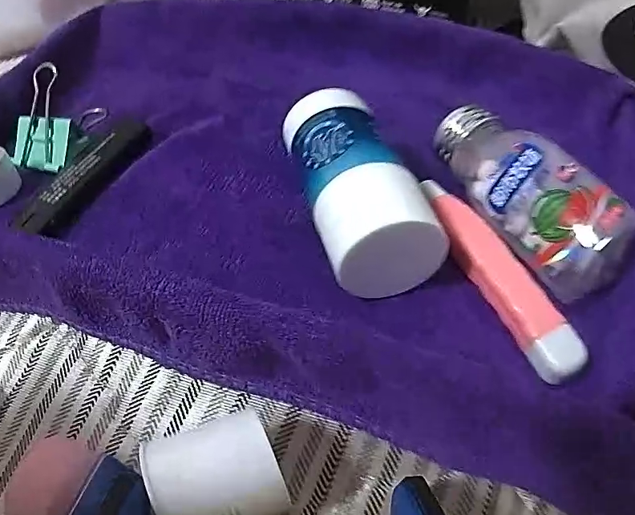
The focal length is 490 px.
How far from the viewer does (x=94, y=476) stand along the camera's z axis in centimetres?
10.3

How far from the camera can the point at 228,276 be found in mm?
167

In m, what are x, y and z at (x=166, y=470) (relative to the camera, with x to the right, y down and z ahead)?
(-0.033, 0.047, 0.098)

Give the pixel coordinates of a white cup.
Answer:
(215,478)

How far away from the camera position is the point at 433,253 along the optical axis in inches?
5.85

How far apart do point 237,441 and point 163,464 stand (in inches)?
0.71

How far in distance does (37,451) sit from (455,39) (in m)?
0.259

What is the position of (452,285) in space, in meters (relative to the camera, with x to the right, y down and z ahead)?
(0.046, 0.008, 0.163)

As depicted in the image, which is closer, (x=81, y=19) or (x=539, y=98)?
(x=539, y=98)

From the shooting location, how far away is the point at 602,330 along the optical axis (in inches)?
5.87

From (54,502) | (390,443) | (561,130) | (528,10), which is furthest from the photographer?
(528,10)

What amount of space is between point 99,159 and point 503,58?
203 millimetres

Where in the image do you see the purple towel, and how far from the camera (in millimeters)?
[219,230], 181 millimeters

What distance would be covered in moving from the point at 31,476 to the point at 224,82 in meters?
0.217

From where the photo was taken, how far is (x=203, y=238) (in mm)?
179

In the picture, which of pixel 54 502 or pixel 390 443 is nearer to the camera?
pixel 54 502

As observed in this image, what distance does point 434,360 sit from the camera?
107mm

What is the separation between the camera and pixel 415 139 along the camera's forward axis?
217mm

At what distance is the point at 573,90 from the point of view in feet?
0.717
